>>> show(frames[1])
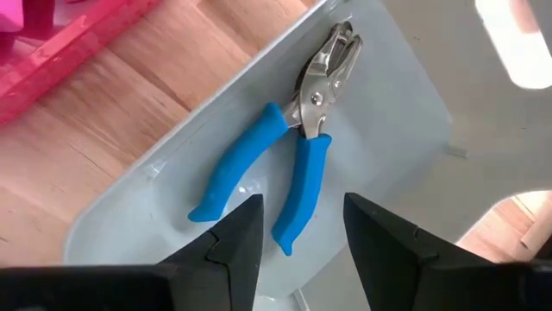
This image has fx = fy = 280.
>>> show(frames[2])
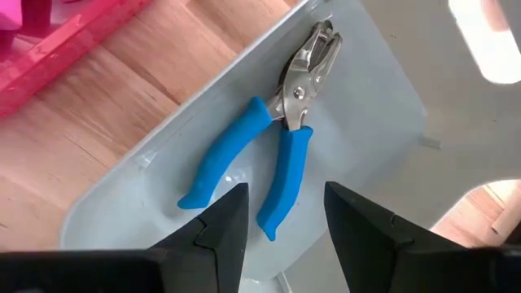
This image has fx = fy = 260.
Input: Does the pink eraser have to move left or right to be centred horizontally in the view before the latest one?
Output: Right
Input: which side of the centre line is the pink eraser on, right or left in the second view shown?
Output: Left
